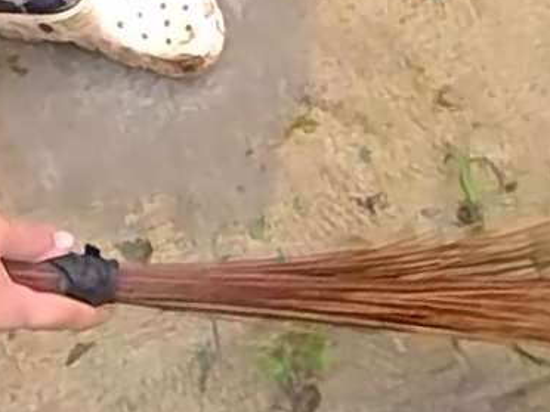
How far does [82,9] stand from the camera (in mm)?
865

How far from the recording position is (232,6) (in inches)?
37.39

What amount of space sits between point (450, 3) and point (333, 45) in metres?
0.130

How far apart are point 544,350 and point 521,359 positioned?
23 mm

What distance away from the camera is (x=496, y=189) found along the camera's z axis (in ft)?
2.990

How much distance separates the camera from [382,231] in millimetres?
903

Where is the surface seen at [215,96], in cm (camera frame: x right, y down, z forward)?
(-6.1, -11.1, 93.0)

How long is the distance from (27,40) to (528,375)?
592 millimetres

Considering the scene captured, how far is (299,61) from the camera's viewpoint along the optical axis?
3.082ft

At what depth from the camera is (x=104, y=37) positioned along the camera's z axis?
888 millimetres

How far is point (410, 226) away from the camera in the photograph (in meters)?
0.901

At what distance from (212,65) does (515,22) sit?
315 mm

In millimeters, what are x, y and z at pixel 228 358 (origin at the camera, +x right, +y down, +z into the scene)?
(-44, 143, 872)

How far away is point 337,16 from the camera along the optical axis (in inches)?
37.57

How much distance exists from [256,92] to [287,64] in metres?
0.043

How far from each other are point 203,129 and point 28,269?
16.65 inches

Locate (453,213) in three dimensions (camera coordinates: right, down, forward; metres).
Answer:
(0.171, 0.007, 0.904)

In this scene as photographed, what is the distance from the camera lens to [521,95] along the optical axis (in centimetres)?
93.5
